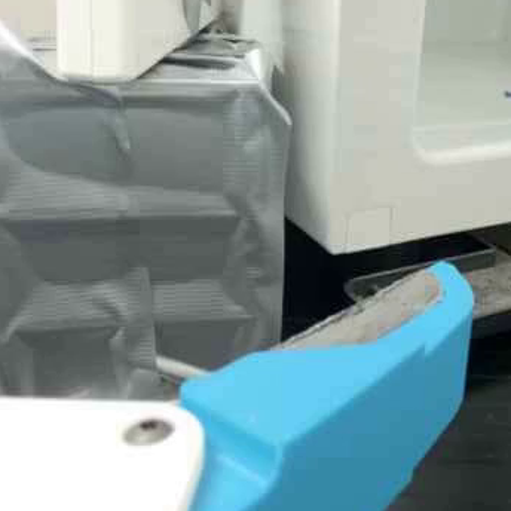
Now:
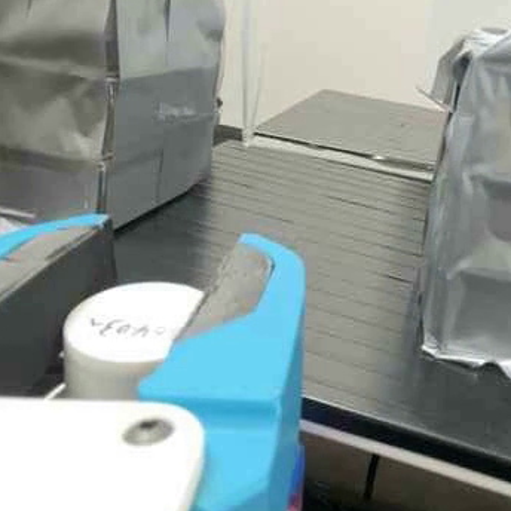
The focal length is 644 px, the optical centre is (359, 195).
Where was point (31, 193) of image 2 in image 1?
out of view
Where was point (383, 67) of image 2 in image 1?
hidden
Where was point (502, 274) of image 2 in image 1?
[70, 321]
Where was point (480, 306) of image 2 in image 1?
[56, 363]
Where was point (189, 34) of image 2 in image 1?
out of view
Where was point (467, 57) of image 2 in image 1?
out of view
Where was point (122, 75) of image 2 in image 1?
out of view
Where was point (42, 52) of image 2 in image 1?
out of view
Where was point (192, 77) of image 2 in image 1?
out of view
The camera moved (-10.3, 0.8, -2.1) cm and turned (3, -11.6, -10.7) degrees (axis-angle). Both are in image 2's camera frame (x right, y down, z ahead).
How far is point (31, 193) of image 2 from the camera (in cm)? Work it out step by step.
Match in image 1: out of view, so can't triangulate
Depth ≈ 28.7 cm
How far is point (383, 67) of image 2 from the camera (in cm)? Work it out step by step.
Match in image 1: hidden, so can't triangulate
Depth ≈ 104.7 cm
